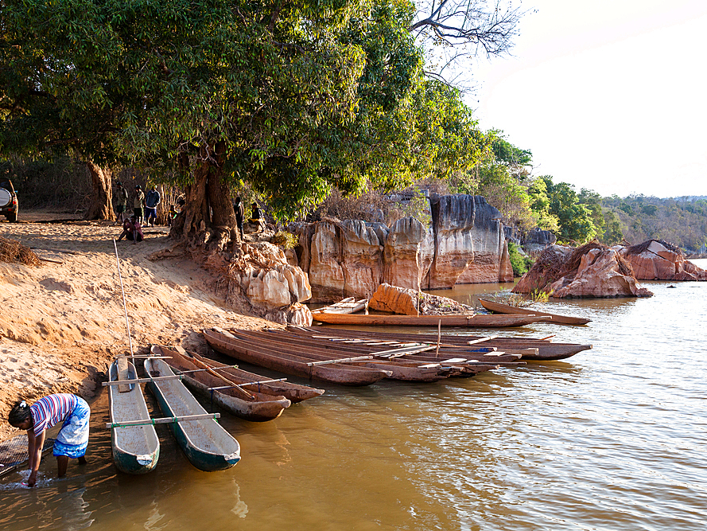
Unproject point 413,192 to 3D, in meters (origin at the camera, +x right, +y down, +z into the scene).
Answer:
(3.64, -4.46, 29.59)

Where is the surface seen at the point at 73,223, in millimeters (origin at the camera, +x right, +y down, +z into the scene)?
(-10443, -1574, 18254)

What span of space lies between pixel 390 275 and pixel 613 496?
18.6 m

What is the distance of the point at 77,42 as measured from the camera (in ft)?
31.2

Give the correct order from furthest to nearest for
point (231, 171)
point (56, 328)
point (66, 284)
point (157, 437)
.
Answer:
point (231, 171)
point (66, 284)
point (56, 328)
point (157, 437)

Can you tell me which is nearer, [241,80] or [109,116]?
[241,80]

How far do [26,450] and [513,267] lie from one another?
1422 inches

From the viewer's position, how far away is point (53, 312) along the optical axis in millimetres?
8879

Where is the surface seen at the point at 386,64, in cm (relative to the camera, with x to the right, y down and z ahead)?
(83, -509, 1231)

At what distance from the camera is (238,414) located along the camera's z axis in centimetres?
618

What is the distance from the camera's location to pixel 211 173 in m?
14.4

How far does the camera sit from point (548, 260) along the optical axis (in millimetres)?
28629

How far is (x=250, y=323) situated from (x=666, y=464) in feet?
31.4

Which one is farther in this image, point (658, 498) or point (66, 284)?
point (66, 284)

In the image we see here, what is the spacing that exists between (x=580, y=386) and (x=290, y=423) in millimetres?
5427

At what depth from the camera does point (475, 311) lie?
18.9 m

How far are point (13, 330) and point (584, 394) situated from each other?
31.0 feet

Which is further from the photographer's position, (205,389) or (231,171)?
(231,171)

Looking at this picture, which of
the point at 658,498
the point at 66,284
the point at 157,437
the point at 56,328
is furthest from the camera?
the point at 66,284

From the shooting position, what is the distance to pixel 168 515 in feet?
14.5

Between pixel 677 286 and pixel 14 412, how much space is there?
116ft

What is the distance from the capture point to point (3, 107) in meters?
12.8

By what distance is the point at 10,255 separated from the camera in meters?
9.84
